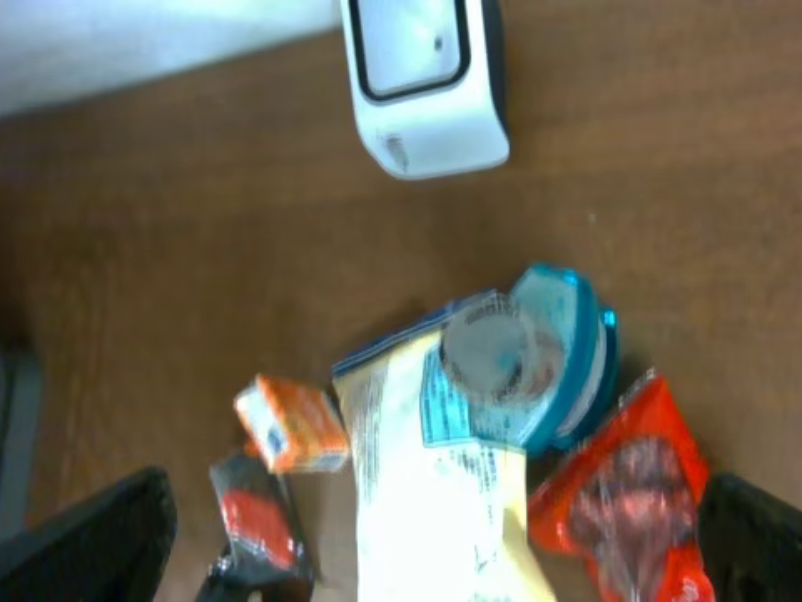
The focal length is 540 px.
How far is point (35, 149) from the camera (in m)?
0.608
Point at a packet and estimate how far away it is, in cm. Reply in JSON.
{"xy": [283, 408], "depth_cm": 31.3}
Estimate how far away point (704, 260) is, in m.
0.298
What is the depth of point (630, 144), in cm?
32.7
